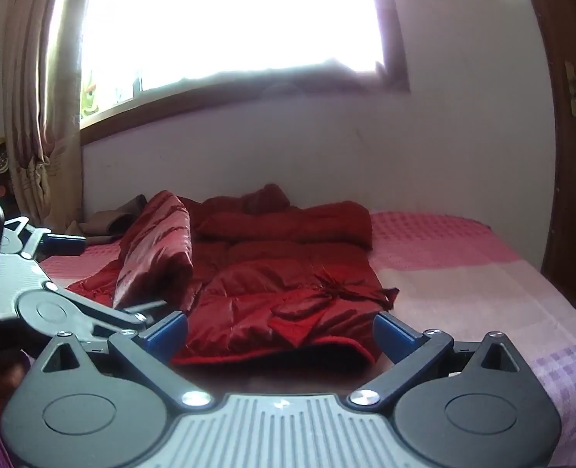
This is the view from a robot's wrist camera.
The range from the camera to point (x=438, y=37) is 514 mm.
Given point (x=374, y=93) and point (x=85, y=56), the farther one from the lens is point (x=85, y=56).
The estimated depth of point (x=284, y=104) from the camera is 645 mm.
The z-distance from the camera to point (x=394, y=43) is 548 mm.
